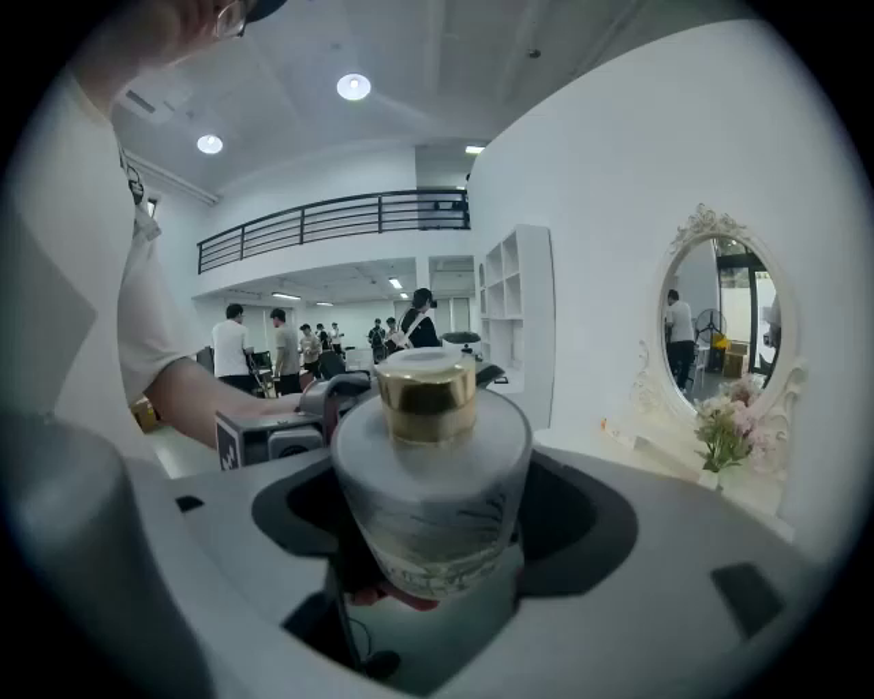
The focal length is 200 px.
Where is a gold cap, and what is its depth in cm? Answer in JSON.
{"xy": [429, 384], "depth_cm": 6.9}
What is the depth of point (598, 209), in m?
0.715
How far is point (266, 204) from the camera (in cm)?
295.3
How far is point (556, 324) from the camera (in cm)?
126.9
